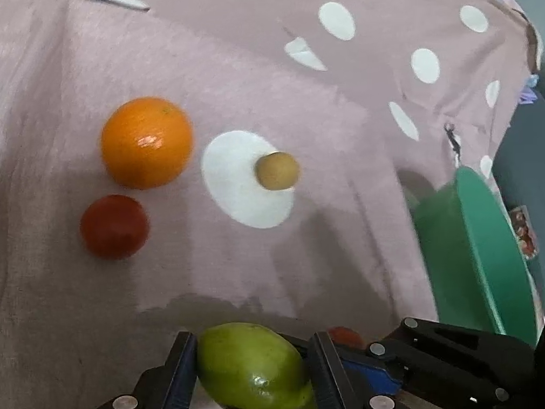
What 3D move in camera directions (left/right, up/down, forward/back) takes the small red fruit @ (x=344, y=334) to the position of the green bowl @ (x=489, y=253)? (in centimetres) right by 23.8 centimeters; up by 4.6 centimeters; forward by 15.6 centimeters
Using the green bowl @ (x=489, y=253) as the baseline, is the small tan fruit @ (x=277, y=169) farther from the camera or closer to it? closer
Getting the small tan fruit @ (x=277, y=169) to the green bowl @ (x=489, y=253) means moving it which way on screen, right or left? right
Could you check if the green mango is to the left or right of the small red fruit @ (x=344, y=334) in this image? left
